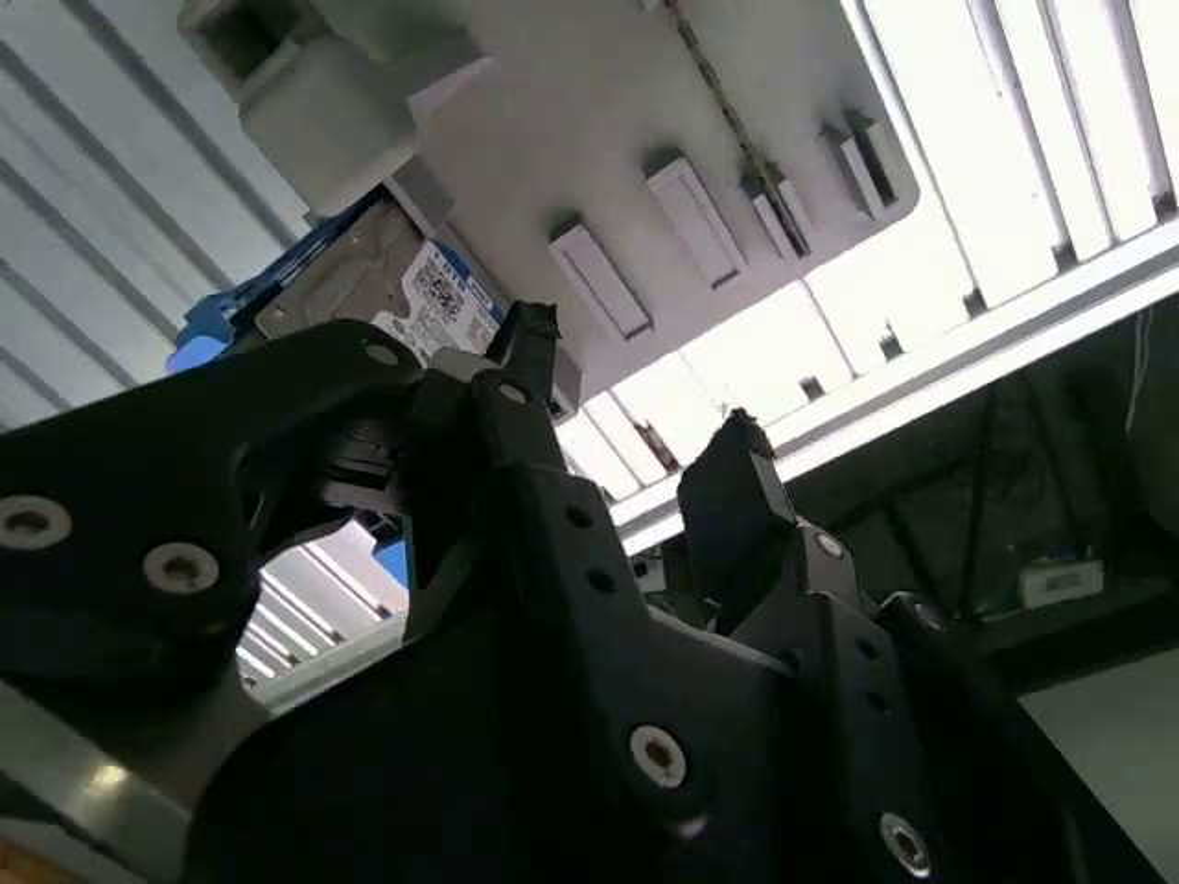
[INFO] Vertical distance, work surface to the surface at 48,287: 0 millimeters
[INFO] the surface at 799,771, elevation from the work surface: 257 millimeters
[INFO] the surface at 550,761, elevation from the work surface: 265 millimeters
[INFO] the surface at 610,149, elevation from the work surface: 0 millimeters
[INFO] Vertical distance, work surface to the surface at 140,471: 250 millimeters
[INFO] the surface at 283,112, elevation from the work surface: 140 millimeters
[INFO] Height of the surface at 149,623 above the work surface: 266 millimeters
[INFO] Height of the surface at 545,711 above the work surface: 260 millimeters
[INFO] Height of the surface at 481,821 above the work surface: 271 millimeters
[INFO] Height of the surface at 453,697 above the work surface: 259 millimeters
